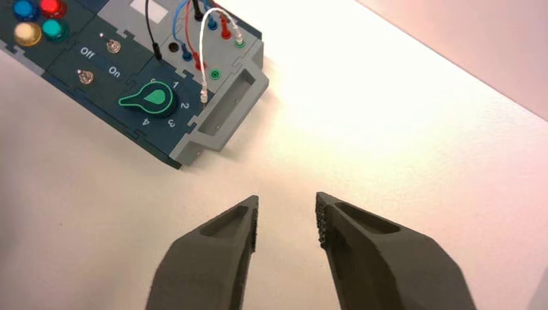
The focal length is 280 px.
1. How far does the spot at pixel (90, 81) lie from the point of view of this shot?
35.3 cm.
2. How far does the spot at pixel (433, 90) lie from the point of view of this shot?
47.1 cm.
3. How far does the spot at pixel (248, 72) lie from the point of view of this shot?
36.7 cm.
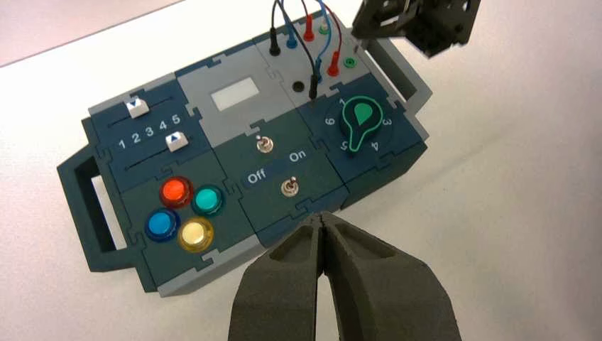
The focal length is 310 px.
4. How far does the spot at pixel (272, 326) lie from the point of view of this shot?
6.9 cm.
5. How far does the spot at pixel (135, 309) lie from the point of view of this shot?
34.5 cm.
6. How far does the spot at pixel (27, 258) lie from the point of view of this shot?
36.1 cm.
